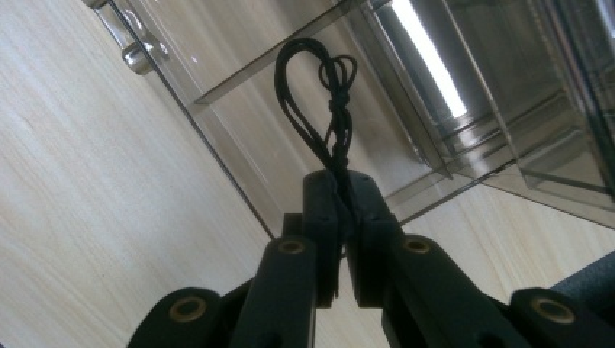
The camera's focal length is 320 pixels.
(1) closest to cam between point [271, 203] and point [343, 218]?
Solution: point [343, 218]
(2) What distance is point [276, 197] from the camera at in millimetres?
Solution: 167 mm
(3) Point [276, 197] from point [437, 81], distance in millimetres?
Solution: 101 mm
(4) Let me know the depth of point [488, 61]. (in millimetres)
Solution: 155 mm
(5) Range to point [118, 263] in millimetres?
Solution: 169 mm
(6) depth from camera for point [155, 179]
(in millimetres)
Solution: 163 mm
